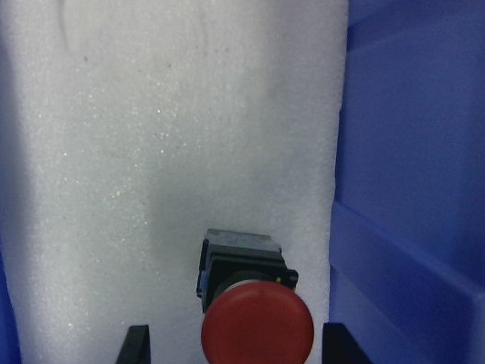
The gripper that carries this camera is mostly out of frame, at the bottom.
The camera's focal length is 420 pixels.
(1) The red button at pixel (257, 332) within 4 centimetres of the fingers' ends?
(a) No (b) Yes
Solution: b
